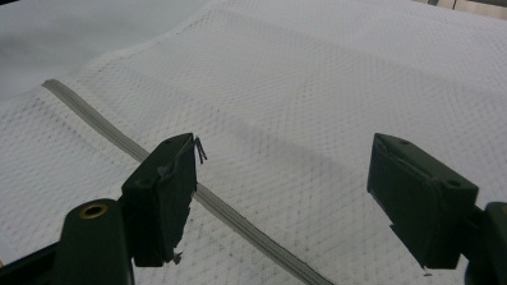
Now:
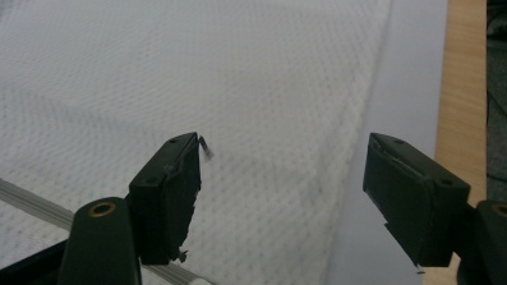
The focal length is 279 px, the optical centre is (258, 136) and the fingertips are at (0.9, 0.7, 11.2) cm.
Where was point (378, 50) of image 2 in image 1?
out of view
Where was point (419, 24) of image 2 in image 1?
out of view
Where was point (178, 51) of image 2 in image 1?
[339, 97]
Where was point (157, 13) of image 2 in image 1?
[317, 62]
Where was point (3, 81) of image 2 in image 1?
[191, 94]
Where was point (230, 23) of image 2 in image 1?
[389, 83]
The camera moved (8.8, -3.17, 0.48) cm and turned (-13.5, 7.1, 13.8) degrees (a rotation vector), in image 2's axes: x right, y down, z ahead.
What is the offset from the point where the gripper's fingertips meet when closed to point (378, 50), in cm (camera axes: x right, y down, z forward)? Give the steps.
Match in image 1: out of view, so can't triangulate
Depth ≈ 22.3 cm
Right of the camera = (x − centre x) × depth / focal length = (378 − 258) × 22.3 / 279 = 9.6 cm
Down from the camera = (y − centre y) × depth / focal length = (50 − 136) × 22.3 / 279 = -6.9 cm
Offset = (right, down, depth) − fingertips = (9.6, -6.9, 22.3) − (0.9, 0.7, 11.2) = (8.7, -7.6, 11.1) cm
Is that point where the fingertips would close? no
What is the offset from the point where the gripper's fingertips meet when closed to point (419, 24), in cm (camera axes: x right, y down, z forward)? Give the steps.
Match in image 1: out of view, so can't triangulate
Depth ≈ 23.6 cm
Right of the camera ≈ 13.8 cm
Down from the camera ≈ -9.5 cm
Offset = (right, down, depth) − fingertips = (13.8, -9.5, 23.6) − (0.9, 0.7, 11.2) = (12.9, -10.2, 12.4) cm
Is that point where the fingertips would close? no
